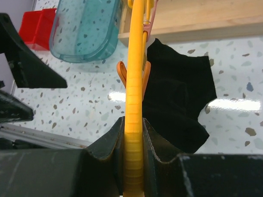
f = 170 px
Is point 252,101 at a shallower depth than point 15,137? Yes
How much more distant than point 134,157 is point 231,106? Use m. 0.280 m
Which of point 81,137 or point 196,34 is the shorter distance from the camera? Point 196,34
How far does point 13,18 sit from point 81,137? Use m. 0.698 m
